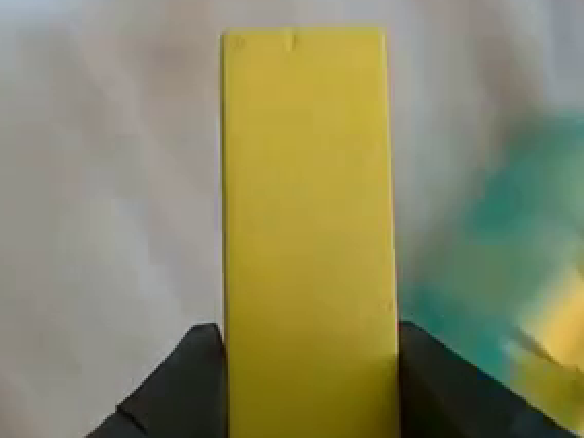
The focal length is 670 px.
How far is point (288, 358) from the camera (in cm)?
9.2
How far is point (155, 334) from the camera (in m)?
0.24
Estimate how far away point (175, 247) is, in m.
0.23
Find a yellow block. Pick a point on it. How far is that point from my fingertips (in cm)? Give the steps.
Where the fingertips would meet: pixel (286, 358), depth ≈ 10.9 cm
Yellow block: pixel (311, 284), depth ≈ 9.4 cm
Ahead = object depth − fingertip depth = 9.4 − 10.9 = -1.5 cm
Right of the fingertips ≈ 0.2 cm
Down from the fingertips ≈ -1.3 cm
Total distance = √(ahead² + right² + down²) = √((-1.5)² + 0.2² + (-1.3)²) = 2.0 cm
